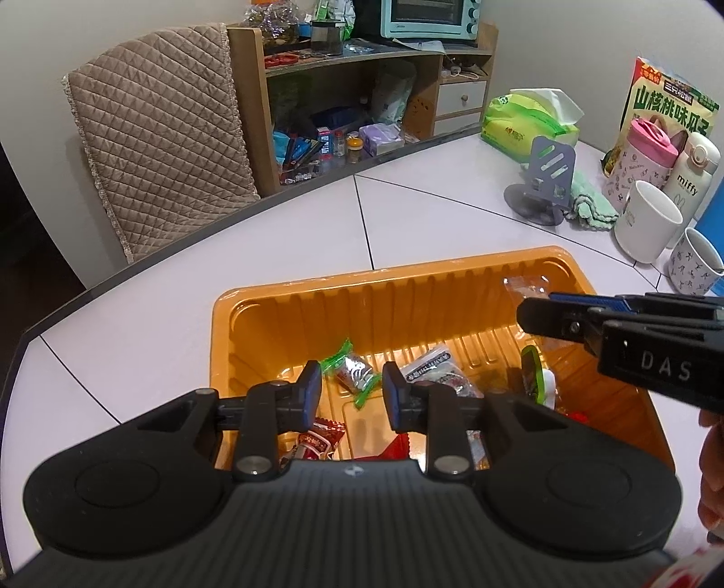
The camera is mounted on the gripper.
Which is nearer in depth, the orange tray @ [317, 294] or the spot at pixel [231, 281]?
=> orange tray @ [317, 294]
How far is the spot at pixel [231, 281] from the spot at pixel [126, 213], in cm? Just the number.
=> 69.7
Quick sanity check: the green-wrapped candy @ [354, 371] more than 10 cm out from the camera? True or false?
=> True.
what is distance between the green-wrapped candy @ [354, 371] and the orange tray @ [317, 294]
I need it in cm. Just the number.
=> 6.1
